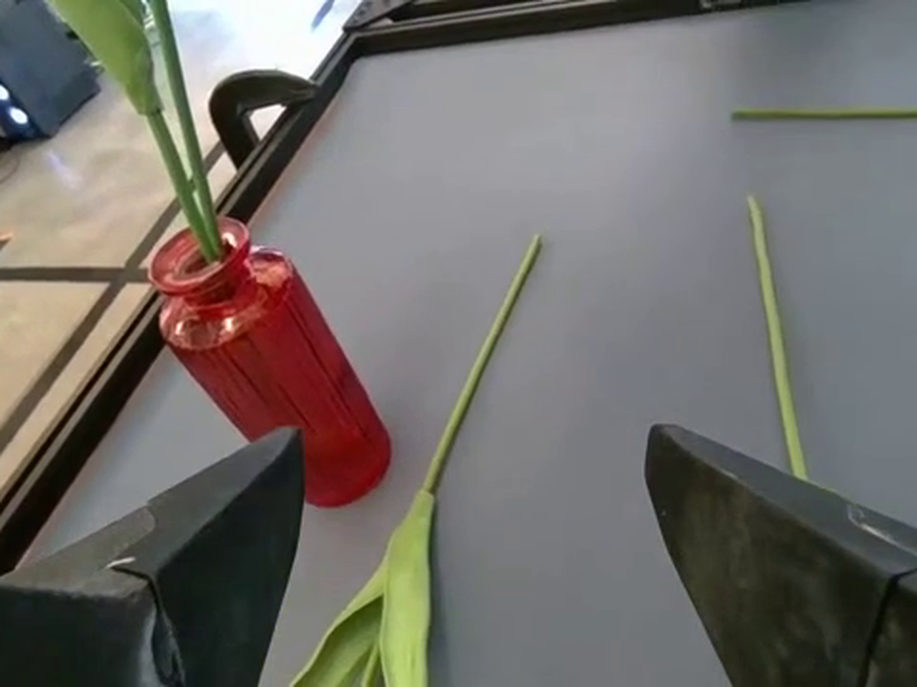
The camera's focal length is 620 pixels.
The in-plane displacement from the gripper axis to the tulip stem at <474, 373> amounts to 17mm right and 61mm down.
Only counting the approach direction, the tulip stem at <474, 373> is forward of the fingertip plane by 188mm.
